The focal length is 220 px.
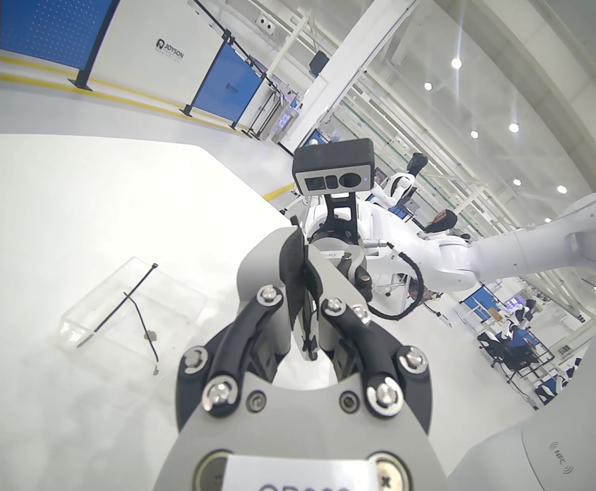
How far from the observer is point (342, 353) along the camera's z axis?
0.08 metres

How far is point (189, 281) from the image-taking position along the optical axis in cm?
30.8

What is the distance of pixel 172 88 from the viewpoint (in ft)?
8.36

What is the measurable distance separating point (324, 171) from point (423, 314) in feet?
12.56

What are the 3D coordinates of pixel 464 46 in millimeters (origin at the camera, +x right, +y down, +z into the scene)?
(2308, -2841, 2869)

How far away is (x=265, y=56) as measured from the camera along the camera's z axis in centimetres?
414.2

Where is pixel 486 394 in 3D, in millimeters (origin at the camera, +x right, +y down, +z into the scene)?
(2218, 1792, 2481)

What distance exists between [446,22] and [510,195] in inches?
141.10

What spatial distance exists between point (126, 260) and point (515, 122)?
16.829 feet

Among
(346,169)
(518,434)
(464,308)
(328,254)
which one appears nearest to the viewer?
(346,169)

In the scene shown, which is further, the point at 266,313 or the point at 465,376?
the point at 465,376

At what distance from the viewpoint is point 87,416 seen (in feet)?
0.49

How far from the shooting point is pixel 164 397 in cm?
19.2

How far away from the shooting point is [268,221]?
0.63m

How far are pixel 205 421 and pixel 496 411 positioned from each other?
365.0 cm

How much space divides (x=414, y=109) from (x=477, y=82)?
1306 millimetres

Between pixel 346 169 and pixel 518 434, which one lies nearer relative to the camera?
pixel 346 169

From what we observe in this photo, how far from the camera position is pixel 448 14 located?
103.20 inches

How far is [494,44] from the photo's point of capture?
252.6 centimetres

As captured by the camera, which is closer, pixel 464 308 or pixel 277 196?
pixel 277 196

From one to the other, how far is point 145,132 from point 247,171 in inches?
53.44

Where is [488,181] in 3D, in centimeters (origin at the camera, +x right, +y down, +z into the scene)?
(396.6, -138.3, 453.9)

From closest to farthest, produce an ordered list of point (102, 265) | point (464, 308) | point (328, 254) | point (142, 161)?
point (328, 254), point (102, 265), point (142, 161), point (464, 308)
